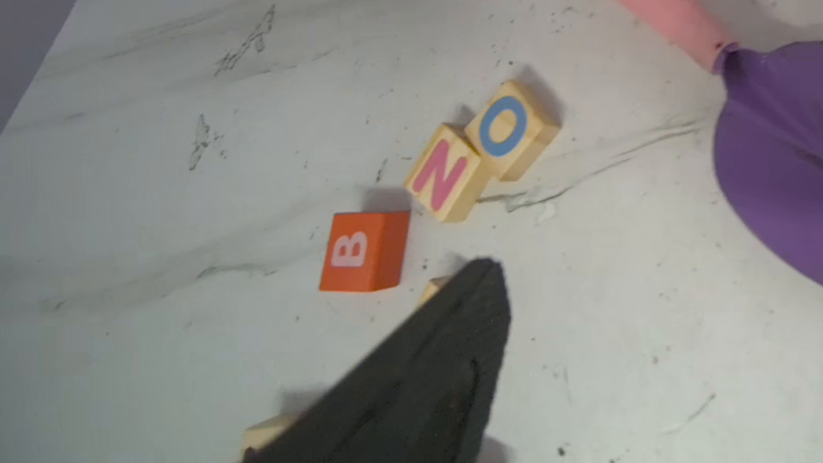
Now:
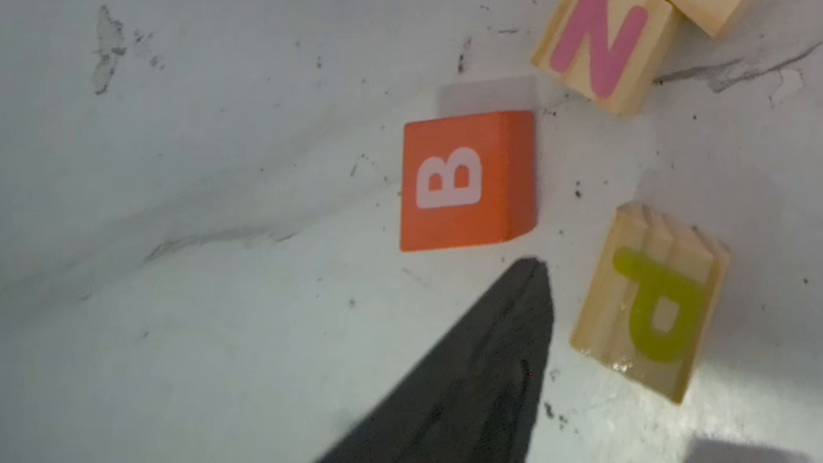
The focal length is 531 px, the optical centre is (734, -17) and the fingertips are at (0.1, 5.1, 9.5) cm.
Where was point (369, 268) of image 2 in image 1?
[308, 297]
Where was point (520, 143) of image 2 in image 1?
[395, 232]
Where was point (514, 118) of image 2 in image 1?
[391, 216]
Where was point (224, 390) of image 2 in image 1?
[222, 364]
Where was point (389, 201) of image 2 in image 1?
[321, 259]
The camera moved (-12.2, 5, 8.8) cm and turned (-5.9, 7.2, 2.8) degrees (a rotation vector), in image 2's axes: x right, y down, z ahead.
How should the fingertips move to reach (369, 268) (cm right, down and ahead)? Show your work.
Match in image 1: (308, 297)
Lens distortion: small
Corrected for the turn = (308, 297) rotated by (5.9, -7.2, -2.8) degrees = (233, 280)
Parallax in x = 233 - 369 = -136 px
Pixels from centre = 233 - 734 = -501 px
Depth = (focal length × move right - pixels from centre × move ahead) / parallax = (531 × (-12.2) - (-501) × 8.8) / (-136) = (-6478.2 - (-4408.8)) / (-136) = -2069.4 / (-136) = 15.2 cm
Right of the camera ≈ -10.5 cm
Down from the camera ≈ 7.6 cm
Offset = (right, down, depth) - fingertips = (-10.5, 7.6, 15.2) - (0.1, 5.1, 9.5) = (-10.6, 2.5, 5.7) cm
If I closed now, would that point be between the fingertips? no
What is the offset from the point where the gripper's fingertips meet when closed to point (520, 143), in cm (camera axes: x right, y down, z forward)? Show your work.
Match in image 1: (395, 232)
Lens distortion: small
Corrected for the turn = (395, 232) rotated by (5.9, -7.2, -2.8) degrees = (324, 206)
Parallax in x = 324 - 520 = -196 px
Pixels from centre = 324 - 734 = -410 px
Depth = (focal length × move right - pixels from centre × move ahead) / parallax = (531 × (-12.2) - (-410) × 8.8) / (-196) = (-6478.2 - (-3608)) / (-196) = -2870.2 / (-196) = 14.6 cm
Right of the camera ≈ -5.9 cm
Down from the camera ≈ 4.1 cm
Offset = (right, down, depth) - fingertips = (-5.9, 4.1, 14.6) - (0.1, 5.1, 9.5) = (-6.0, -1.0, 5.1) cm
If I closed now, would that point be between the fingertips? no
